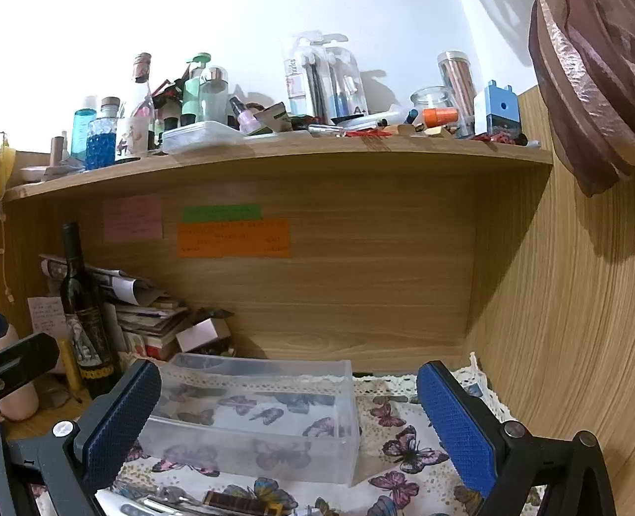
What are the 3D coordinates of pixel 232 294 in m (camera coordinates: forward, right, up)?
(0.521, -0.149, -0.063)

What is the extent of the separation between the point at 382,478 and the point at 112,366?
0.418m

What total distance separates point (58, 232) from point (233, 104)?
0.425 meters

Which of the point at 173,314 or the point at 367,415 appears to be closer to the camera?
the point at 367,415

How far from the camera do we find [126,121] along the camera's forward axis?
0.299m

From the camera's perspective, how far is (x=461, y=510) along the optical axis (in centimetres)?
19.4

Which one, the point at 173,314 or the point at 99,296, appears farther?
the point at 173,314

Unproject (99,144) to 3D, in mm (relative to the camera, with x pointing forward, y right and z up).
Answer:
(308, -281, 157)

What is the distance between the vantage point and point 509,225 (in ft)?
1.175

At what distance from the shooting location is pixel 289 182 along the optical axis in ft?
1.585

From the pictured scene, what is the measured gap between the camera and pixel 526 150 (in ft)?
0.823

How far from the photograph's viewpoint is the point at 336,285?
50.8cm

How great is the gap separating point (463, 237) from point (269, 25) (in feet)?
1.712

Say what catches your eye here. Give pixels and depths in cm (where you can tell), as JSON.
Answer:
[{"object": "dark flat lighter-like bar", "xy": [236, 501], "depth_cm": 22.1}, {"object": "empty clear plastic bin", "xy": [254, 422]}, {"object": "dark wine bottle", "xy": [85, 317], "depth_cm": 34.4}, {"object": "wooden side wall", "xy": [593, 347]}]

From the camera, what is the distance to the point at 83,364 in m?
0.345

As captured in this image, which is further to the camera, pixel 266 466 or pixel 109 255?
pixel 109 255

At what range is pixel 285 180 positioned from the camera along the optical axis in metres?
0.483

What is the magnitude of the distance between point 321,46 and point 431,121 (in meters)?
0.247
